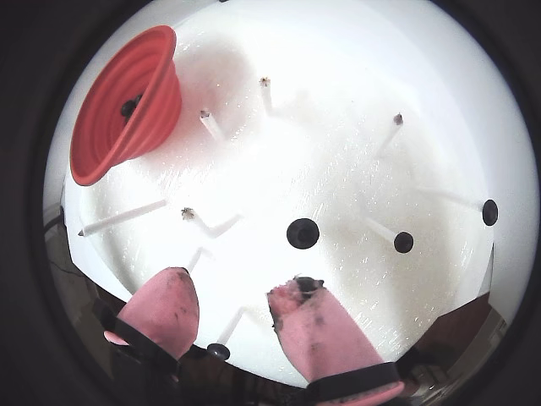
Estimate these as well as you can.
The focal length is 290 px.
**Question:** Work out how far the surface at [257, 125] is from the camera's viewpoint.
**Answer:** 16.0 centimeters

